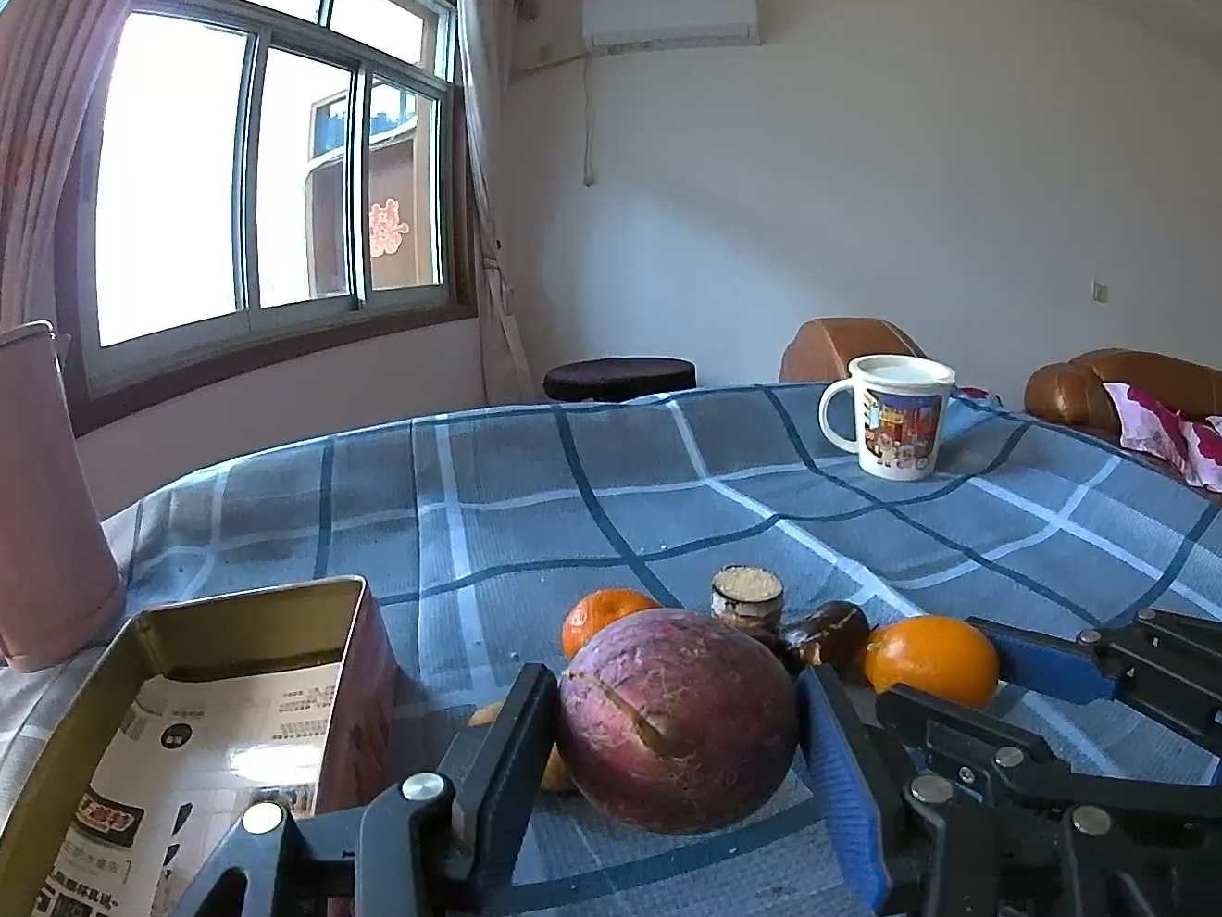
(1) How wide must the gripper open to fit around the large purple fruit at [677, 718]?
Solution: 1.8 inches
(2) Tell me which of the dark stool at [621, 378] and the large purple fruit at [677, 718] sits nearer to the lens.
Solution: The large purple fruit
